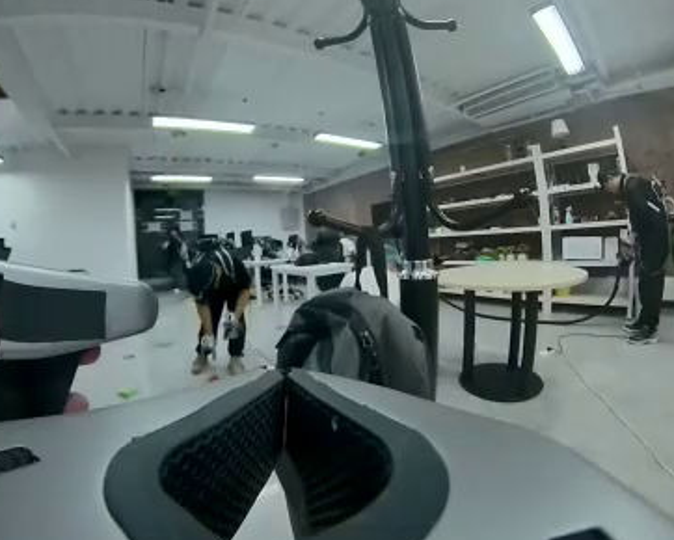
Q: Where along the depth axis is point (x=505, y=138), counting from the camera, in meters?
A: That's 3.440 meters.
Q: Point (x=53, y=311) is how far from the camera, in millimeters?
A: Approximately 60 millimeters.
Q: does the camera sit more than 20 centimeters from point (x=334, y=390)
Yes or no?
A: no
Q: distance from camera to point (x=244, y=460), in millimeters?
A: Maybe 81 millimeters.
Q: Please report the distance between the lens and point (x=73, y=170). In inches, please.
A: About 115.7 inches.
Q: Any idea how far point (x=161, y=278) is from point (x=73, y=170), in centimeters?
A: Around 237.9 centimeters.
